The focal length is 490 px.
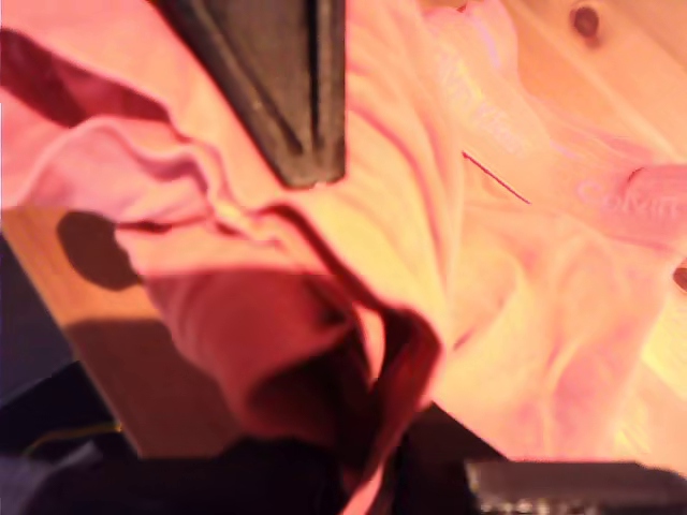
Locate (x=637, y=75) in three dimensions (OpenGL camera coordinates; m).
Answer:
(0.155, 0.099, -0.265)

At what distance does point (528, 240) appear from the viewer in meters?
0.210

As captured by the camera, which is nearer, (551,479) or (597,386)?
(551,479)

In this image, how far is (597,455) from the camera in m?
0.184

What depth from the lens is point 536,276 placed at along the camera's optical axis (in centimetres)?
20.4

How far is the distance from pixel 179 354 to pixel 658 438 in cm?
18.7

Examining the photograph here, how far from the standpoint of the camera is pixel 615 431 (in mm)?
188

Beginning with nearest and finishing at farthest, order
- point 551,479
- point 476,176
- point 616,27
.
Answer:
point 551,479, point 476,176, point 616,27

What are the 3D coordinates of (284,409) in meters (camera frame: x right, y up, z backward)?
(-0.012, -0.028, -0.090)

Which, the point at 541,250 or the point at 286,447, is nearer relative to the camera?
the point at 286,447

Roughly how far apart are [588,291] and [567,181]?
53 millimetres

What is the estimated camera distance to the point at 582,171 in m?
0.228

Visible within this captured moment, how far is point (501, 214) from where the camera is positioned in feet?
0.701

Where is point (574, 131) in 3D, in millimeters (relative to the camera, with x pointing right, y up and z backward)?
(108, 61, -237)

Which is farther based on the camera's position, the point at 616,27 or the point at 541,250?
the point at 616,27

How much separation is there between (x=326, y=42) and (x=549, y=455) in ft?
0.541

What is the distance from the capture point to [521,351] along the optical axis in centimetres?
19.1

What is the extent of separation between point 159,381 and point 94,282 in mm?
46

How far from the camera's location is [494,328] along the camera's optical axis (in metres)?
0.191

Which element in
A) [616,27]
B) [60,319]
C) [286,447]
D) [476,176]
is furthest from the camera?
[616,27]

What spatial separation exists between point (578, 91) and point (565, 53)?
2.6 cm

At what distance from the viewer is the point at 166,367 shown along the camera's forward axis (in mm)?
178

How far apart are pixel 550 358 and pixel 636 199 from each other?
3.50 inches
